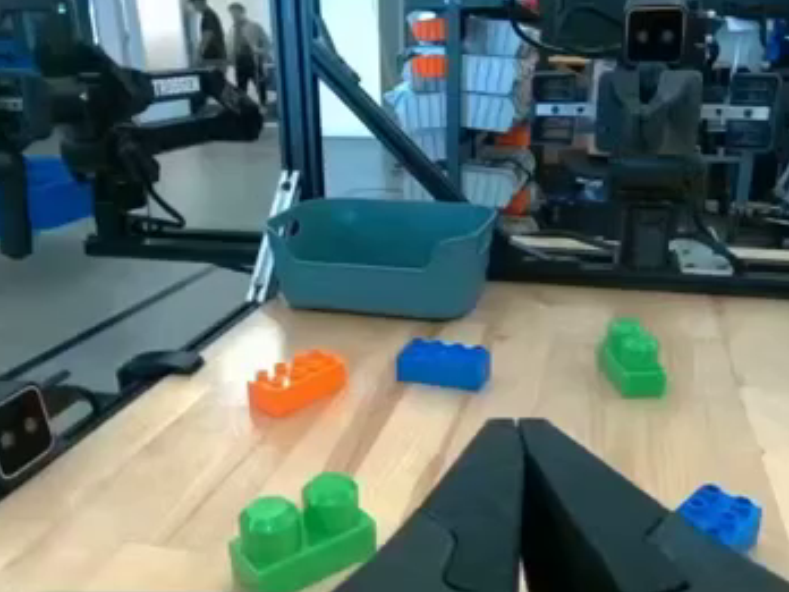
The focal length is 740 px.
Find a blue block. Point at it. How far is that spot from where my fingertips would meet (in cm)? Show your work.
Where the fingertips would meet: at (515, 448), depth ≈ 10.9 cm
Blue block: at (443, 364), depth ≈ 51.4 cm
Forward = object depth - fingertip depth = 51.4 - 10.9 = 40.5 cm
Right of the fingertips ≈ -1.1 cm
Down from the fingertips ≈ 1.0 cm
Total distance = √(forward² + right² + down²) = √(40.5² + (-1.1)² + 1.0²) = 40.5 cm
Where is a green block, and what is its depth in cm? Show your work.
Location: (291, 547)
Opposite edges: (232, 566), (359, 506)
Size in pixels = √((359 - 232)² + (566 - 506)²) = 140 px
Real size ≈ 6.1 cm
Distance from the camera = focal length × real size / size in pixels = 740 × 6.1 / 140 = 32.2 cm
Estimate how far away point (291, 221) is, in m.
0.705
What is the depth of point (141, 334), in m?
2.832
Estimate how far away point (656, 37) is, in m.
0.556
